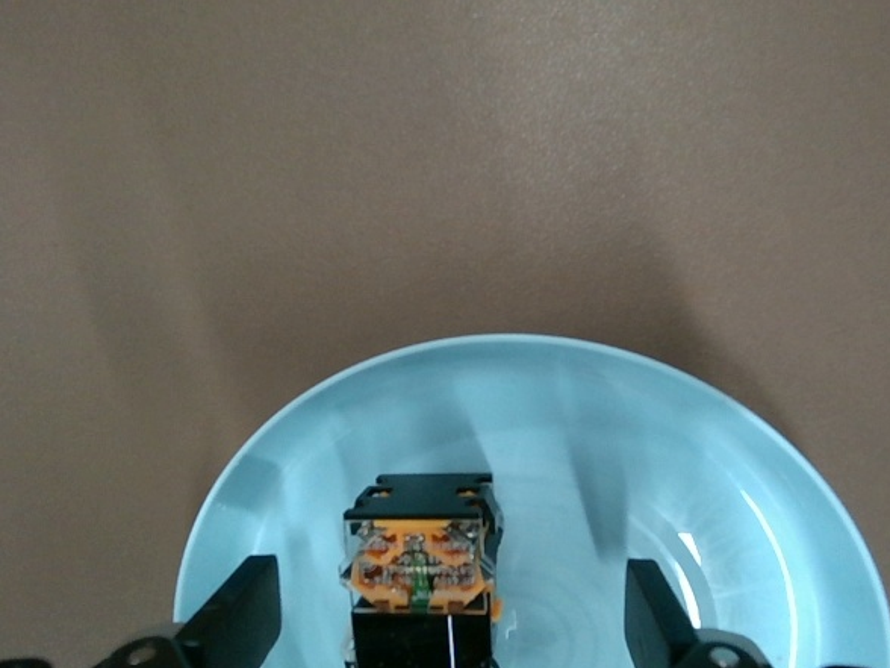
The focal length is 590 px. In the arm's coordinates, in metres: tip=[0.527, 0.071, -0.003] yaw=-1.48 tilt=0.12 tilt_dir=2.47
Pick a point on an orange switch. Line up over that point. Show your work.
Orange switch: at (421, 583)
Spot straight below the gripper: (452, 590)
Error right in the picture ≈ -0.004 m
Error up in the picture ≈ 0.014 m
Picture right, in the arm's axes = (cos(yaw), sin(yaw)) = (cos(-1.48), sin(-1.48)) = (0.091, -0.996)
Picture up, in the arm's axes = (-sin(yaw), cos(yaw)) = (0.996, 0.091)
Move = error right · picture right + error up · picture up = -0.004 · (0.091, -0.996) + 0.014 · (0.996, 0.091) = (0.014, 0.005) m
Target = tip + move = (0.527, 0.071) + (0.014, 0.005) = (0.541, 0.076) m
Length of the move = √(0.014² + 0.005²) = 0.015 m
Already lined up (within 0.02 m)? 0.015 < 0.02, so yes
